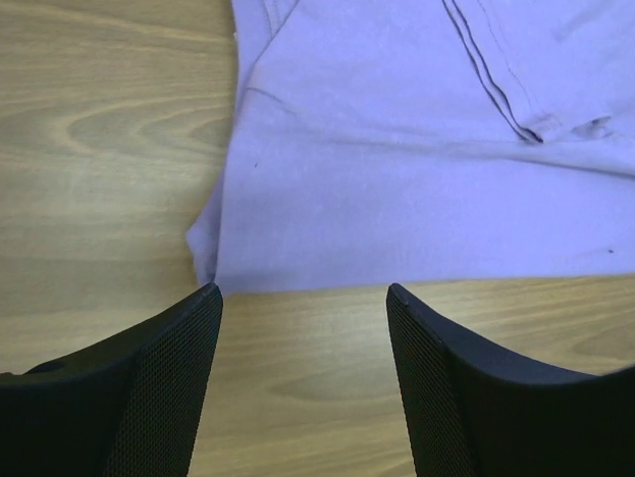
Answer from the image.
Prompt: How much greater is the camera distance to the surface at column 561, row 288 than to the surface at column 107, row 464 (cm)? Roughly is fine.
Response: 20

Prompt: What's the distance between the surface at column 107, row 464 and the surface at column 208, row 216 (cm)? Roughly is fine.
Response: 15

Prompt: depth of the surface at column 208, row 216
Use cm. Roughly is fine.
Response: 21

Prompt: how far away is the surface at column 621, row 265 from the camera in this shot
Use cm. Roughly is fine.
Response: 28

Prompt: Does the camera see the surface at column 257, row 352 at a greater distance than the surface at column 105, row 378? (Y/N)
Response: Y.

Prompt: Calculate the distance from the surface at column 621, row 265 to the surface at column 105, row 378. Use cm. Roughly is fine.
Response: 34

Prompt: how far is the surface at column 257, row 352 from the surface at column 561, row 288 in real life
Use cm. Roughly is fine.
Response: 21

